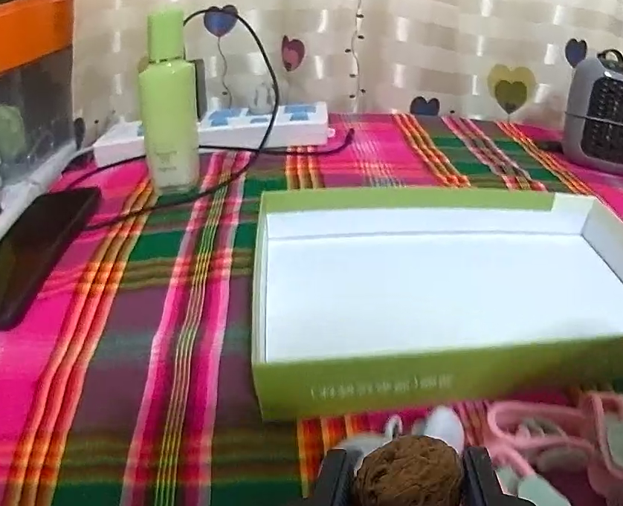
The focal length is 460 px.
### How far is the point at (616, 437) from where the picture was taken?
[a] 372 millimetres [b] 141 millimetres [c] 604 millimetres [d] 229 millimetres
b

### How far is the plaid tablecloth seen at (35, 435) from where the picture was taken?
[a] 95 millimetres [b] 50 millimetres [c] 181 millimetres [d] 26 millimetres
c

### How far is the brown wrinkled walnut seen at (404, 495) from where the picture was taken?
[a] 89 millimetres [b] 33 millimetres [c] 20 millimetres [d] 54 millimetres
a

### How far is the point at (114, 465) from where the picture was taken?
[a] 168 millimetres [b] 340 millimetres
a

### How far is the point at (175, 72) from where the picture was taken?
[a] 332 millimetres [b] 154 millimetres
a

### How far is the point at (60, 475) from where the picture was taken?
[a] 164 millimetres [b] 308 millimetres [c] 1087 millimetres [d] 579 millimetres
a

